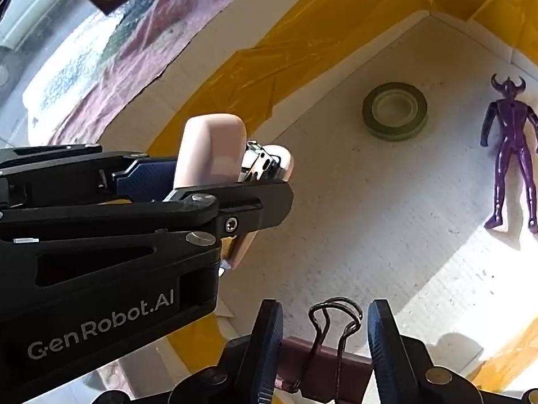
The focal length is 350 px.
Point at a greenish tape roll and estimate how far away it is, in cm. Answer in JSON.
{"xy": [393, 111], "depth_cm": 24.5}
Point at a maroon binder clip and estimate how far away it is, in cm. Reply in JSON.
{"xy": [326, 368], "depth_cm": 10.9}
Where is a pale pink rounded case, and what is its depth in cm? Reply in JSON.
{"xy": [211, 149], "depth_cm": 11.6}
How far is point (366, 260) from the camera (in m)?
0.227
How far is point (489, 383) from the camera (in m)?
0.128
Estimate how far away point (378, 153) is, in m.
0.246
